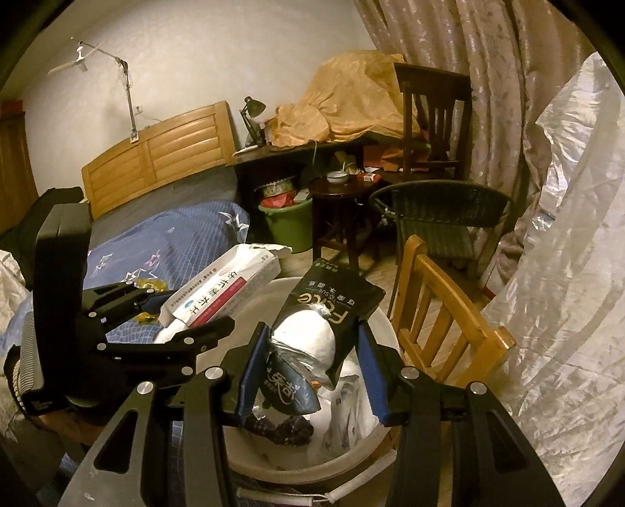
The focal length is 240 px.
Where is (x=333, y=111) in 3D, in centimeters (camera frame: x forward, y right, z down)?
(125.8, 13.3, -95.6)

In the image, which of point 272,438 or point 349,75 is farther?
point 349,75

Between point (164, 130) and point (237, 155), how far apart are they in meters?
0.764

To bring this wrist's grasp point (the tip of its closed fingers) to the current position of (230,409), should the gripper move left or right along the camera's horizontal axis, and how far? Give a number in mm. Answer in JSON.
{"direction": "left", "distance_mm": 26}

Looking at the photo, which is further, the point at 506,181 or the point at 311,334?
the point at 506,181

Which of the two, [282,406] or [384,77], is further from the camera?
[384,77]

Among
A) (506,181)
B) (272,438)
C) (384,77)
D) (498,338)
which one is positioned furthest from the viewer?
(384,77)

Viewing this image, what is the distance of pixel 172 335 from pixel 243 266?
8.5 centimetres

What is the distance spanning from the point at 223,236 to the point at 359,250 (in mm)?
735

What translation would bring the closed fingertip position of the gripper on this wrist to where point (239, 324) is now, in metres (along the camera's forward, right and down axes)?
(0.200, -0.106, 0.049)

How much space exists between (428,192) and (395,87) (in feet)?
3.177

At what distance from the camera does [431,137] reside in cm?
85.6

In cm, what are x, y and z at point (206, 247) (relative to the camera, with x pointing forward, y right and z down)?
(56.1, -26.5, -4.6)

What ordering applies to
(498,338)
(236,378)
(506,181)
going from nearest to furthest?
(236,378) → (498,338) → (506,181)

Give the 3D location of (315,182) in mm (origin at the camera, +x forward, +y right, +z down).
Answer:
(1072, 19, -388)

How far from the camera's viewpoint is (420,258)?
36.4 centimetres

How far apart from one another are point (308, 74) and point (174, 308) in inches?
82.07

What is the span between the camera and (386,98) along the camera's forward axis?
1013 millimetres

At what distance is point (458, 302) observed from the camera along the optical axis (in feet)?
0.920

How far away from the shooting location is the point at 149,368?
10.6 cm

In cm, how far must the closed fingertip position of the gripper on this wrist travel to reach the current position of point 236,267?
10.5

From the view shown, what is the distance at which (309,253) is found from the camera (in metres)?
1.414

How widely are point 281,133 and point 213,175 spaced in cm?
52.8

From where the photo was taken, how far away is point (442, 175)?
3.427ft

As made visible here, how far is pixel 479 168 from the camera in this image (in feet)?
2.570

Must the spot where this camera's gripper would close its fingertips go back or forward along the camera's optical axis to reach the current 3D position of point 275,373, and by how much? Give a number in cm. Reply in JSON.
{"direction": "back", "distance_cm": 2.6}

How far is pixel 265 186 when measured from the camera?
4.215ft
